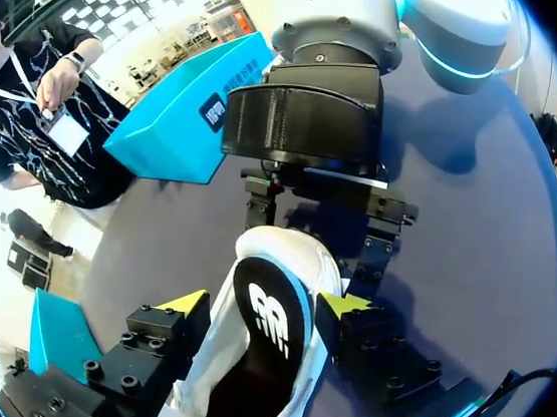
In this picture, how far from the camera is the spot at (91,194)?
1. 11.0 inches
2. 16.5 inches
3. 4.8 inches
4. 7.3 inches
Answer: 2. 16.5 inches
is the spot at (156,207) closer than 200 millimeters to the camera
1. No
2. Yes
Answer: 1. No
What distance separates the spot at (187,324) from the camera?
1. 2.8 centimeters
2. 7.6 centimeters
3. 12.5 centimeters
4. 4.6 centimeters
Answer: 2. 7.6 centimeters
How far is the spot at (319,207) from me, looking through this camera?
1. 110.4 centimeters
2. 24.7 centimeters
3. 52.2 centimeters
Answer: 2. 24.7 centimeters
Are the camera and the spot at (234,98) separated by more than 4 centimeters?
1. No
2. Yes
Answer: 2. Yes
